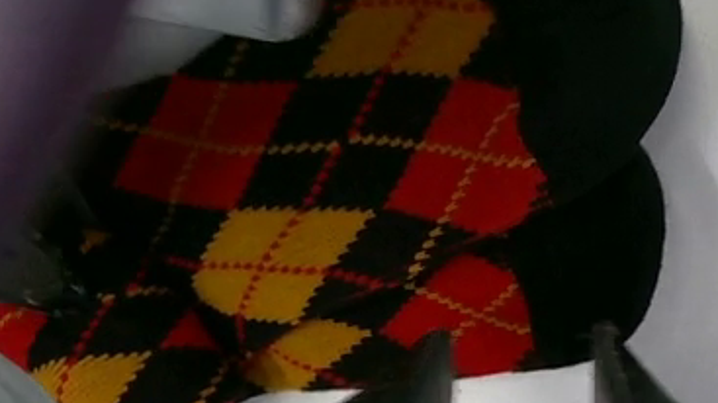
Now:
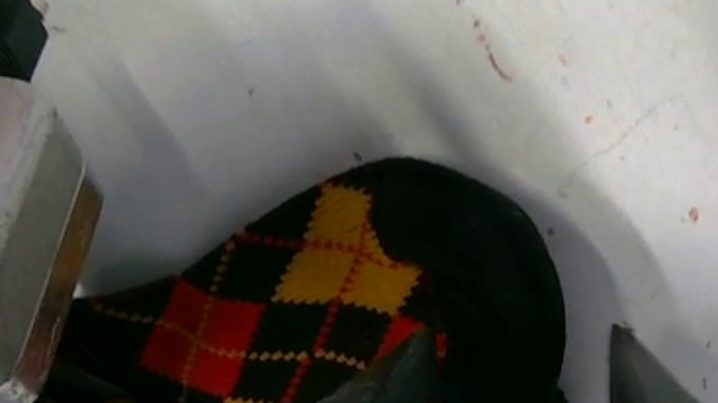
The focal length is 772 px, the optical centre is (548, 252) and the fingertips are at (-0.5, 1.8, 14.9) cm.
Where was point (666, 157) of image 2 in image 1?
out of view
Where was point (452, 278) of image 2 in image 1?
[532, 28]
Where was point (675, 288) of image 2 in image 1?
out of view
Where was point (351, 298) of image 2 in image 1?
[403, 65]
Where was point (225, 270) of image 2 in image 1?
[246, 50]
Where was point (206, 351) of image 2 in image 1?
[211, 152]
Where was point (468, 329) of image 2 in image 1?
[542, 88]
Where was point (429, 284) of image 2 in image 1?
[502, 36]
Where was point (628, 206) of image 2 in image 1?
out of view
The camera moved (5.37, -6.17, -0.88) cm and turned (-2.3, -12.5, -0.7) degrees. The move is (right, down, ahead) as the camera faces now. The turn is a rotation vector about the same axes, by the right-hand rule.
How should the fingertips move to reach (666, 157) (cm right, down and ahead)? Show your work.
Match in image 1: out of view, so can't triangulate
Estimated depth ≈ 14.9 cm
Right of the camera = (x - centre x) · depth / focal length = (666 - 548) · 14.9 / 772 = 2.3 cm
Down from the camera = (y - centre y) · depth / focal length = (157 - 252) · 14.9 / 772 = -1.8 cm
From the fingertips = (right, down, depth) - fingertips = (2.3, -1.8, 14.9) - (-0.5, 1.8, 14.9) = (2.8, -3.6, 0.0) cm
Is that point where the fingertips would close? no
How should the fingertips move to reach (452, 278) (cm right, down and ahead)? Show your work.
Match in image 1: (532, 28)
Lens distortion: small
With the camera's turn undone = (532, 28) rotated by (2.3, 12.5, 0.7) degrees = (706, -10)
Disparity in y = -10 - 278 = -288 px
Pixels from centre = -10 - 252 = -262 px
Depth = (focal length · move down - pixels from centre · move ahead) / disparity = (772 · (-6.17) - (-262) · (-0.88)) / (-288) = (-4763.24 - 230.56) / (-288) = -4993.8 / (-288) = 17.3 cm
Right of the camera = (x - centre x) · depth / focal length = (452 - 548) · 17.3 / 772 = -2.2 cm
Down from the camera = (y - centre y) · depth / focal length = (278 - 252) · 17.3 / 772 = 0.6 cm
From the fingertips = (right, down, depth) - fingertips = (-2.2, 0.6, 17.3) - (-0.5, 1.8, 14.9) = (-1.7, -1.2, 2.4) cm
Is that point where the fingertips would close? no
